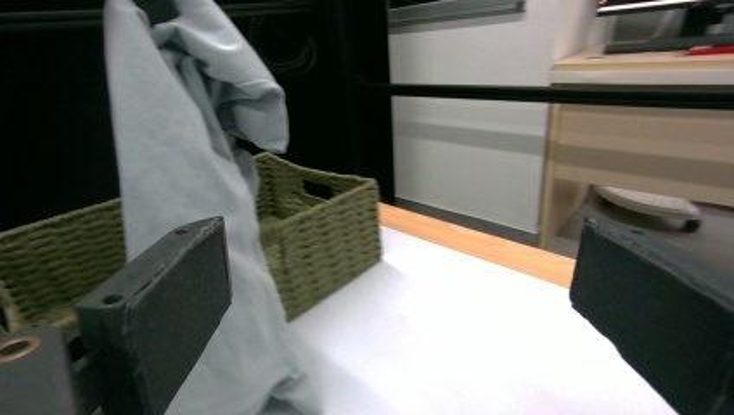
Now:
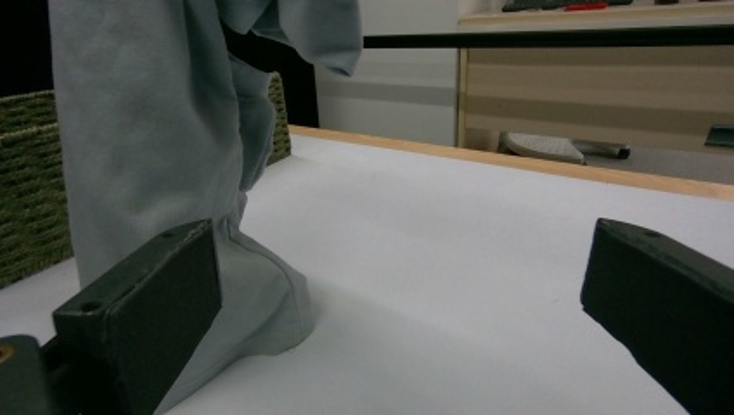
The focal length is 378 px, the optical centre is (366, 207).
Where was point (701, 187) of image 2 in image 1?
out of view
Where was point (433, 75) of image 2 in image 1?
[519, 121]
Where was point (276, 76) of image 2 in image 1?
[371, 184]
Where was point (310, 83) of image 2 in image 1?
[387, 127]
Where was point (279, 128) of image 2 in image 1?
[371, 236]
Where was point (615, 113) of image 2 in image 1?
out of view
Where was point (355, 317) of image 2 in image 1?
out of view
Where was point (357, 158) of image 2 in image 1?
[457, 275]
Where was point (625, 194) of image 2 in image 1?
out of view
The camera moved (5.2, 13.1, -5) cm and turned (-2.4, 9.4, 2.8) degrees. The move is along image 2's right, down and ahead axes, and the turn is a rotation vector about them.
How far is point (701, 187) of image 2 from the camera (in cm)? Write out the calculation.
In image 1: out of view, so can't triangulate
Depth by eye ≈ 41.9 cm
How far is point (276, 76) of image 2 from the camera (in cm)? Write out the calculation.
In image 1: (371, 184)
Lens distortion: small
Corrected for the turn = (371, 184) rotated by (2.4, -9.4, -2.8) degrees = (307, 169)
Disparity in y = 169 − 76 = 93 px
Pixels from centre = 169 − 207 = -38 px
Depth = (focal length × move down − pixels from centre × move ahead) ÷ disparity = (378 × 13.1 − (-38) × (-5)) ÷ 93 = (4951.8 − 190) ÷ 93 = 4761.8 ÷ 93 = 51.2 cm
